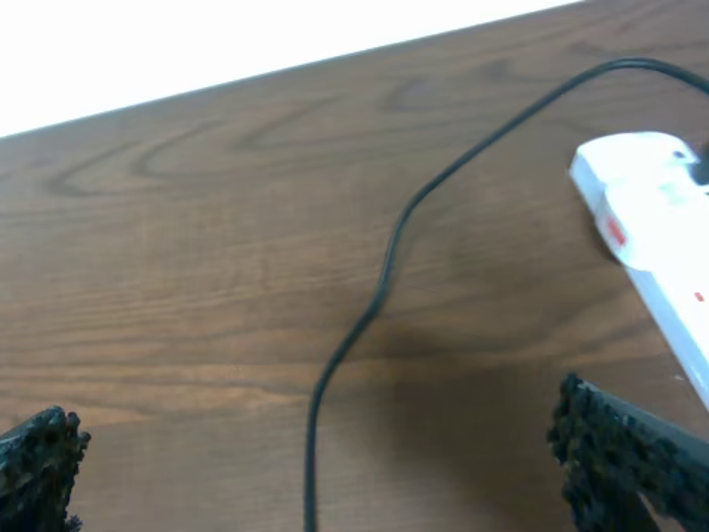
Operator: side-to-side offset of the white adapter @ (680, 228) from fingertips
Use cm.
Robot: 19.2 right
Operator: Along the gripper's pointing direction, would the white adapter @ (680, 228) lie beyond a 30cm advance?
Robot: No
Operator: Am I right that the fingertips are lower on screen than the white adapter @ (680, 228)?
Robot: Yes
